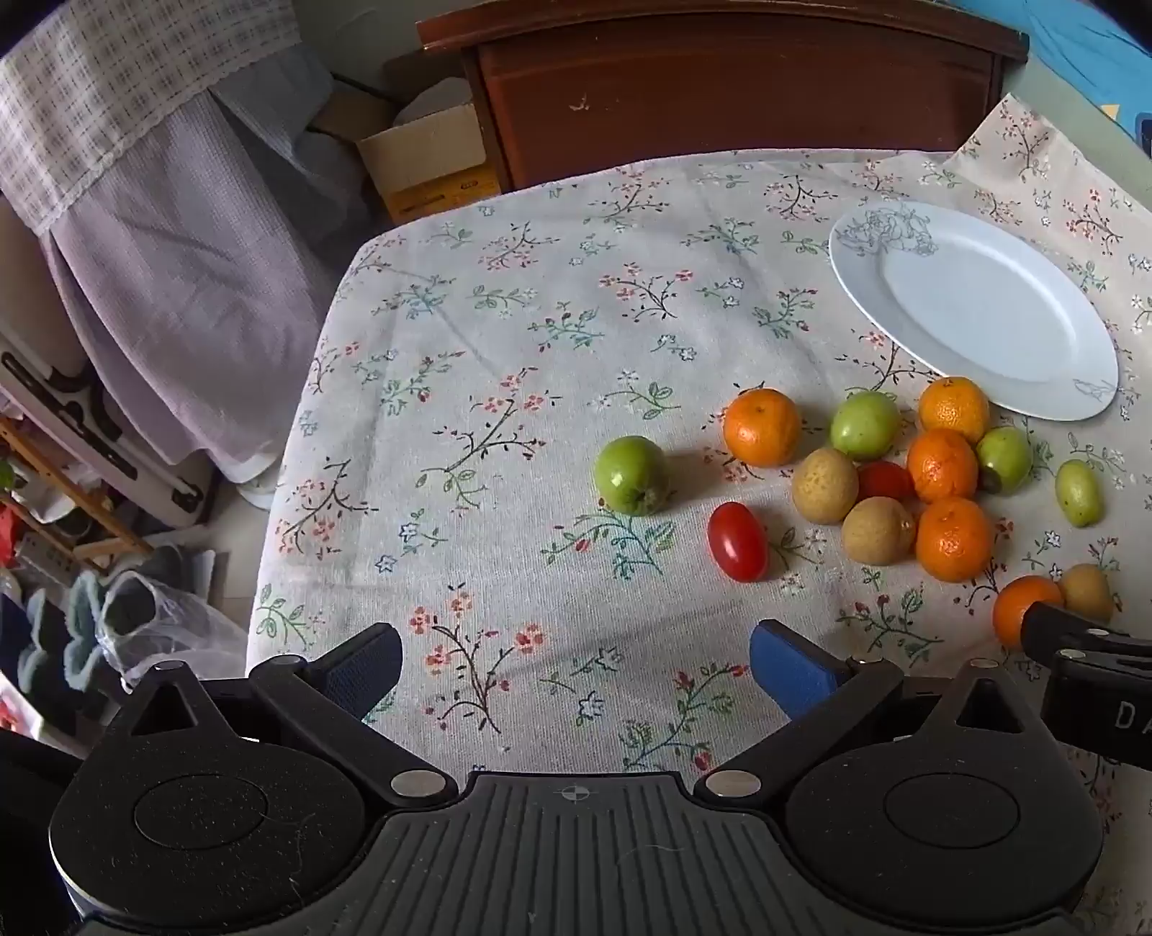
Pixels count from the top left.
1. Down or up in the picture: which way must the white plate at (957, 290) go to end up at the green apple-like fruit at (630, 472)?
down
2. Right or left? Which way must the white plate at (957, 290) be moved for it to appear horizontally centred in the photo?
left
3. In the photo, does the white plate at (957, 290) lie right or left of the red cherry tomato at (738, 541)?
right
4. Is the width of the green apple-like fruit at (630, 472) over 0.5 inches?
yes
5. On the image's horizontal axis, does the green apple-like fruit at (630, 472) fall left or right of the round green fruit at (865, 424)?
left
6. Relative to the white plate at (957, 290), is the red cherry tomato at (738, 541) up or down in the image?
down
